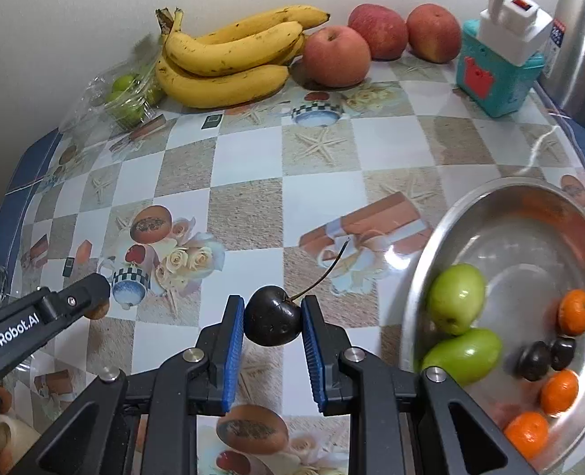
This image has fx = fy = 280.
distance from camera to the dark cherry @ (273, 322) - 11.4 centimetres
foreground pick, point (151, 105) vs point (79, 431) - Point (79, 431)
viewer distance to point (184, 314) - 20.2 centimetres
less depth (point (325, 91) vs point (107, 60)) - Point (325, 91)
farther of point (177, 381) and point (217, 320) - Point (217, 320)
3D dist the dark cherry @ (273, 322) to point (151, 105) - 34.6 centimetres
